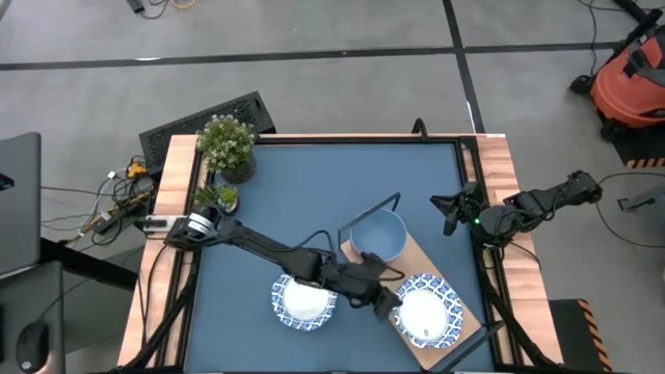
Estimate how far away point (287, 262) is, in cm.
69.2
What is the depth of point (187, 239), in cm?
67.7
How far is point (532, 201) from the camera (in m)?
0.76
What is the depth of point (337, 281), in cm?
66.6
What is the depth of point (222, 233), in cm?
65.7
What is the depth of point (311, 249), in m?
0.72
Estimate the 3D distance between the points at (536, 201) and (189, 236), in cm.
77.5
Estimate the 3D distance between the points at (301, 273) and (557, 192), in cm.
63.2
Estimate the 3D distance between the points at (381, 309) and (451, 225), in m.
0.27
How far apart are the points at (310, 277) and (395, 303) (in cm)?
18.5
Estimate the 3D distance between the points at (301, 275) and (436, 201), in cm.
41.8
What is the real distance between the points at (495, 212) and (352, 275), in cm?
34.8
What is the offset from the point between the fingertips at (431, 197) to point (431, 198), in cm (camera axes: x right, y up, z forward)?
-0.4, -0.2, -1.3
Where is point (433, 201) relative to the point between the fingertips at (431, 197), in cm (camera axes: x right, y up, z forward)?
0.1, -0.8, -1.6
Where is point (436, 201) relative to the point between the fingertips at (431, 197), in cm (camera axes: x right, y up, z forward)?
0.6, -0.7, -2.7
